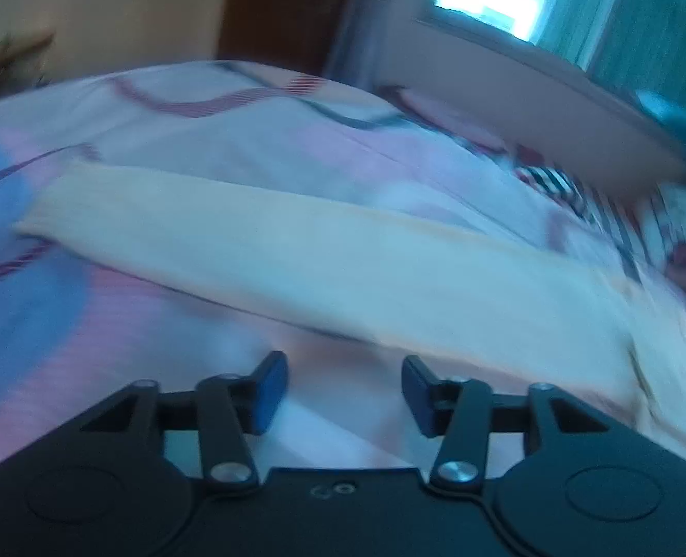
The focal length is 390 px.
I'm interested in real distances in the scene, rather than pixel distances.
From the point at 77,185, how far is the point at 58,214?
0.03m

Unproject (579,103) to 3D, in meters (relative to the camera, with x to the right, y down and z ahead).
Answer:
(1.069, -0.791, 1.379)

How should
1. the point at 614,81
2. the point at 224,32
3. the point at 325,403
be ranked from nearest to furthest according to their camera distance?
the point at 325,403 → the point at 614,81 → the point at 224,32

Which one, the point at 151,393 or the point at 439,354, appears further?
the point at 439,354

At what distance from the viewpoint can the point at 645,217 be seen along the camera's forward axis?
49.53 inches

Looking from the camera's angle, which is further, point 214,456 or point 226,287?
point 226,287

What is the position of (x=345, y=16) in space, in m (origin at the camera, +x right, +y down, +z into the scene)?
(0.008, -1.230, 1.512)

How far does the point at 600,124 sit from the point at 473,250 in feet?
5.54

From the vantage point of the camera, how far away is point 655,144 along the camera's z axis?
1269 mm

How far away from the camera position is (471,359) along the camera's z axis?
0.626 ft

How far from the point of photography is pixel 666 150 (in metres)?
1.25

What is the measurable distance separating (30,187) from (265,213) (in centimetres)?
15.2

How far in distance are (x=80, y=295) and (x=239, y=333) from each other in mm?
75

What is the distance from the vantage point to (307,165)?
10.92 inches

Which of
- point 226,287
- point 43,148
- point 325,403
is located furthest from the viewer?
point 43,148

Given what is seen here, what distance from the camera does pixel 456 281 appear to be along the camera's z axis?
23.4 centimetres

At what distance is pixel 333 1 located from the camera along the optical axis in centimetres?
156.7

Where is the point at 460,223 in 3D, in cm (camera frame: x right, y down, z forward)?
(9.1, -4.3, 29.0)

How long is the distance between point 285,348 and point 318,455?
49mm

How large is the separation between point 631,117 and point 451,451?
193.5 cm

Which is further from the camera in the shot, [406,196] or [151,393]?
[406,196]

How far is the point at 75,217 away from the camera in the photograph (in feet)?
0.56

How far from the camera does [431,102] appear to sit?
4.857 ft
